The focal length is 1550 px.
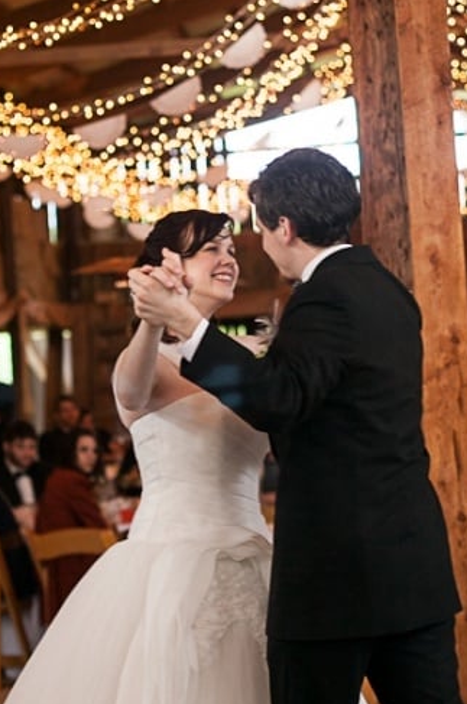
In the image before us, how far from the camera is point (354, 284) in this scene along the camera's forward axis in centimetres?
264

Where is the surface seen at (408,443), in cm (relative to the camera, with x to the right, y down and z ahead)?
(30, 16, 267)

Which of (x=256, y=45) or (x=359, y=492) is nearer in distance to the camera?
(x=359, y=492)

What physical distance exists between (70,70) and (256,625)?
40.1 ft

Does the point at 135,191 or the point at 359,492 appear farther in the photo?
the point at 135,191

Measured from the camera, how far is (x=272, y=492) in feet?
27.3

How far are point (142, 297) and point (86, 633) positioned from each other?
2.95ft

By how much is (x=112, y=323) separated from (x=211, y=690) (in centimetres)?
1512

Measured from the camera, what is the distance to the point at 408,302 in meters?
2.74

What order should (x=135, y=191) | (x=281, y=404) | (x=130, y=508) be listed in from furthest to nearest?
1. (x=135, y=191)
2. (x=130, y=508)
3. (x=281, y=404)

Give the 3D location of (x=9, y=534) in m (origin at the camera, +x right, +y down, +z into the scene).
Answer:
(-0.99, 0.80, 6.89)

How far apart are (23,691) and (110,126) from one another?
6641 mm

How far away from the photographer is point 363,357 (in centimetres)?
260

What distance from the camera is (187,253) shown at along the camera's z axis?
10.7 ft

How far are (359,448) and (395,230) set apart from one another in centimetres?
200

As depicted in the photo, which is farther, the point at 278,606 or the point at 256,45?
the point at 256,45

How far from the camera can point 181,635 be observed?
3.08 metres

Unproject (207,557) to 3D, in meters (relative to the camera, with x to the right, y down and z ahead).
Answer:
(-0.05, 0.41, 3.13)

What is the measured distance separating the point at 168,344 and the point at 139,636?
621 millimetres

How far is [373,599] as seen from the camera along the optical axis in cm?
260

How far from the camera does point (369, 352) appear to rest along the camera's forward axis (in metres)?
2.61

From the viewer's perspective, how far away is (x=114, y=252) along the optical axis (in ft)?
59.3

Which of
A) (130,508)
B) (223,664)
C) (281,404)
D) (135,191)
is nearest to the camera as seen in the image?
(281,404)
